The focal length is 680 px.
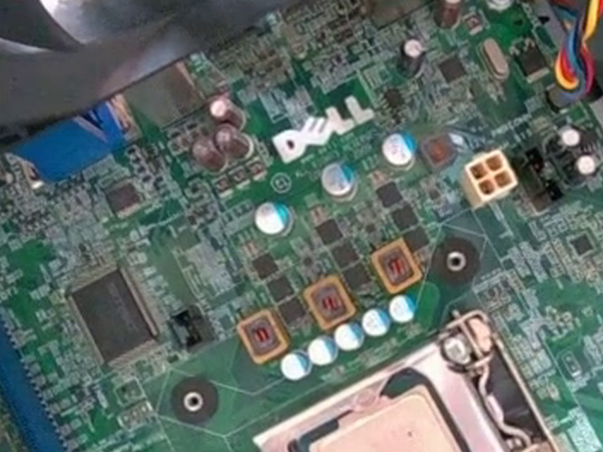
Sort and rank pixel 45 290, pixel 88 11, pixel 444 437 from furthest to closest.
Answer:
pixel 45 290, pixel 444 437, pixel 88 11

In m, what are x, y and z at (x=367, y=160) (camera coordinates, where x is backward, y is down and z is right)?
(-0.178, -0.017, 0.017)

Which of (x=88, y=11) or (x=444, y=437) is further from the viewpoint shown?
(x=444, y=437)

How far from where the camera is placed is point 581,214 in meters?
0.17

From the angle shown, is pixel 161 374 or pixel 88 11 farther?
pixel 161 374

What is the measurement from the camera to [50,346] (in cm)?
17.9

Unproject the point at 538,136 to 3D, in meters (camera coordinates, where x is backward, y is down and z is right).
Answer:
(-0.174, -0.023, 0.062)

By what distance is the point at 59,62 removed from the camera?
12.3cm

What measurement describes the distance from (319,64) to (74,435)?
11.6cm

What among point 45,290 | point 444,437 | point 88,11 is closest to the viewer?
point 88,11

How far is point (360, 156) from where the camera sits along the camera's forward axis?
0.18 metres

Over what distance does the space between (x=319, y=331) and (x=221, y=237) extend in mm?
35

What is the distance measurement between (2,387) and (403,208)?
108mm

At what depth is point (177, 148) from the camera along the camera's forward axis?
183 mm

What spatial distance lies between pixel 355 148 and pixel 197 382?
7.3 centimetres

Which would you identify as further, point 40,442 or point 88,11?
point 40,442

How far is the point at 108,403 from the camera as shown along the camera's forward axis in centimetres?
17.5

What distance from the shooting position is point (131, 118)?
18.4 cm

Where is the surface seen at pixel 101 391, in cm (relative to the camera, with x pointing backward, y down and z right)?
(-17.6, 4.3, -5.1)

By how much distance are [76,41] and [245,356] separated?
3.42 inches

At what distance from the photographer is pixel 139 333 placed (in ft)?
0.58

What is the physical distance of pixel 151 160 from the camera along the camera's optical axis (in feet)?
0.60
